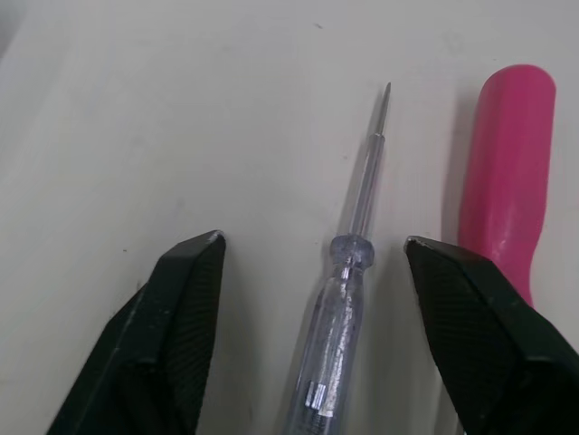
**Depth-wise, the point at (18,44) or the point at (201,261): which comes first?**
The point at (201,261) is closer to the camera.

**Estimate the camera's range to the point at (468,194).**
0.108 m or so.

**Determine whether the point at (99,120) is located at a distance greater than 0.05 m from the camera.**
yes

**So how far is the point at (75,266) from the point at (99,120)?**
roughly 0.050 m

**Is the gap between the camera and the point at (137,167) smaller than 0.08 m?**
no

